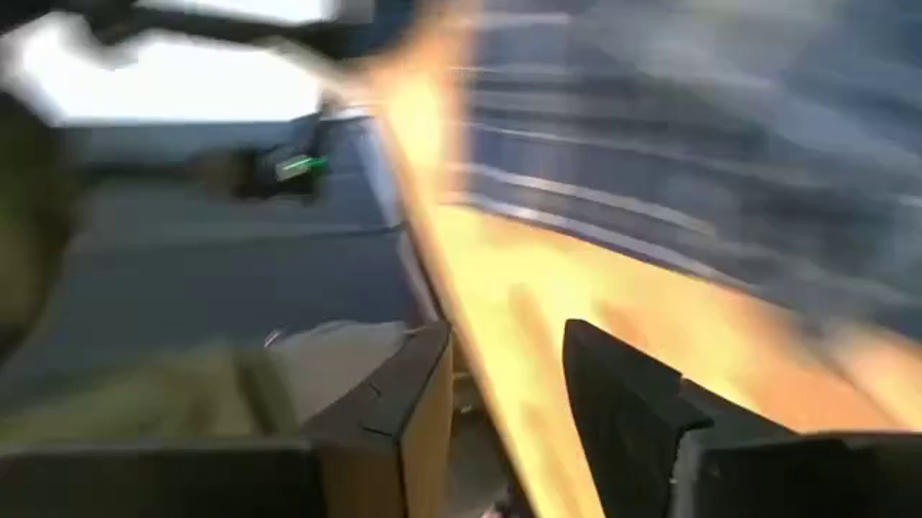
Query: displacement to the plaid cloth seen at (693, 128), fingertip origin, gripper axes
Give it in cm. Answer in a sentence.
Result: The fingertips need to go 8.1 centimetres right, 4.0 centimetres up and 10.0 centimetres forward.
